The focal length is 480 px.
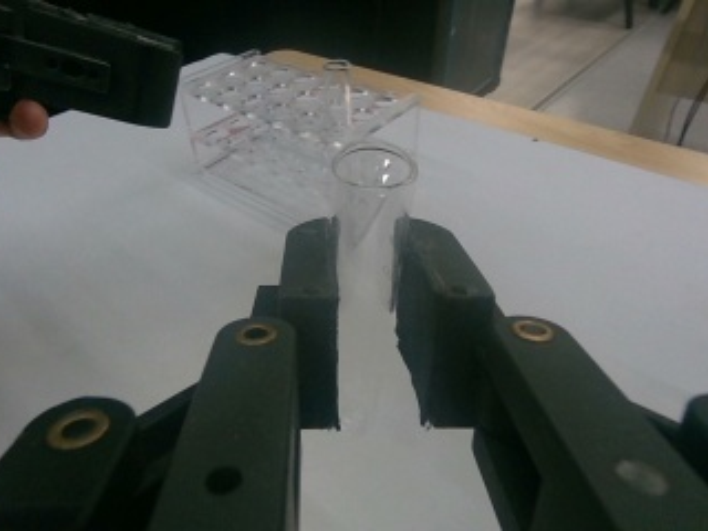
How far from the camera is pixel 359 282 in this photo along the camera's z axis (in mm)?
86

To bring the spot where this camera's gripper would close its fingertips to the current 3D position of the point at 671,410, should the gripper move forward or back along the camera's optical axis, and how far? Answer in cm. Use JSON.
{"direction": "forward", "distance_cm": 11.3}

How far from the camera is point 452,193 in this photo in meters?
0.36

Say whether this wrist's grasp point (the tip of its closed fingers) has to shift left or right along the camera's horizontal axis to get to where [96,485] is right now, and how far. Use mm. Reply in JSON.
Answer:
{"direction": "left", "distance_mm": 29}

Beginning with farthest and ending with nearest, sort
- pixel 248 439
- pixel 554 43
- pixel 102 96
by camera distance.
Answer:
pixel 554 43
pixel 102 96
pixel 248 439

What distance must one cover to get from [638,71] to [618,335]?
2653mm

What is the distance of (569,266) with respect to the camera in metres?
0.30

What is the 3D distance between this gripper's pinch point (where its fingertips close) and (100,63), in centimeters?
9.6

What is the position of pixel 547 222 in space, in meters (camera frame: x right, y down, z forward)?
(0.131, -0.029, 0.332)

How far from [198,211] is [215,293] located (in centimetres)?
8.8

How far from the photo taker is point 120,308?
0.891ft

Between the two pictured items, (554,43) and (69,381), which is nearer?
(69,381)

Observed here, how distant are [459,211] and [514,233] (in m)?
0.04

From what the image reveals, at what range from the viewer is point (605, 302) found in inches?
10.89

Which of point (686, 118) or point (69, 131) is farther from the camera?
point (686, 118)

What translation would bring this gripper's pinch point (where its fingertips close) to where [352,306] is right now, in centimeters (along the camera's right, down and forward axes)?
(-0.4, 0.1, -2.5)

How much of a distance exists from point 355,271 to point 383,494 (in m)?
0.14

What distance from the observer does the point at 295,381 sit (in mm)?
64

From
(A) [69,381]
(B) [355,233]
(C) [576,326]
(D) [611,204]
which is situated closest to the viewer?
(B) [355,233]

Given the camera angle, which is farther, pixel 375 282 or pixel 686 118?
pixel 686 118

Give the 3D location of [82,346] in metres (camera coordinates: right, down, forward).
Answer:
(-0.146, 0.043, 0.250)

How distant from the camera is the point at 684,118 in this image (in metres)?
1.33

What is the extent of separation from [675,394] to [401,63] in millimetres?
1446

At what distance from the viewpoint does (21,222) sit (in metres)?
0.33

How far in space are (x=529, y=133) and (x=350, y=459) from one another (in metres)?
0.38

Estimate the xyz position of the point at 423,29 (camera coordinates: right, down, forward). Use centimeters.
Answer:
(20.6, -70.4, 144.0)

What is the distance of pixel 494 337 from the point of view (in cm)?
7.3
